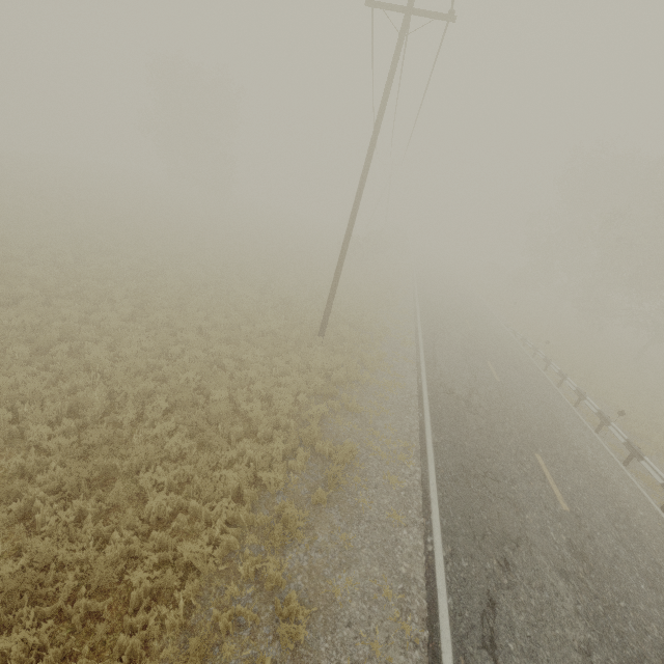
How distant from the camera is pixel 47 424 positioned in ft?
24.3

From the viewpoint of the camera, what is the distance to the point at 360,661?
4977 mm

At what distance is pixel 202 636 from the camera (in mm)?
4516

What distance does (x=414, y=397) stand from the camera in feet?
41.0

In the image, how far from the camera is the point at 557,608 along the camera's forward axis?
20.6 feet

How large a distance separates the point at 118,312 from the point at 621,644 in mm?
15546

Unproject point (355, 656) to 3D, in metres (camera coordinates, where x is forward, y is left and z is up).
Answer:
(5.02, -0.35, -4.90)

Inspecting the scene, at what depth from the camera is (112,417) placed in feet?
26.0

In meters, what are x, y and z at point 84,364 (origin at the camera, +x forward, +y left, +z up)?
(9.52, 7.09, -0.94)

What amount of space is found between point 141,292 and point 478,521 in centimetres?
1459

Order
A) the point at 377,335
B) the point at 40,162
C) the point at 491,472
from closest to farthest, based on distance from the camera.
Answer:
the point at 491,472 < the point at 377,335 < the point at 40,162

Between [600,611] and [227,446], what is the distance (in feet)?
27.0

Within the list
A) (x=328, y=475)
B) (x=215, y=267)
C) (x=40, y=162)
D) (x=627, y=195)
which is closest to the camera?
(x=328, y=475)

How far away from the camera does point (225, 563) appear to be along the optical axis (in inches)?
227

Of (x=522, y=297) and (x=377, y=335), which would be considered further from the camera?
(x=522, y=297)

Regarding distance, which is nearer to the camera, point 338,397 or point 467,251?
point 338,397

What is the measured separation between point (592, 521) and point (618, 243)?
25.6 meters

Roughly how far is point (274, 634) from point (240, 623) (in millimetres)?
543

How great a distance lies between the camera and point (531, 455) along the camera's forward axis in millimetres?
10648

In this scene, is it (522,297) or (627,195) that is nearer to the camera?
(627,195)

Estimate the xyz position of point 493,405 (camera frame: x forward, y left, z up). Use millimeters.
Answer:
(13172, -6401, -2902)
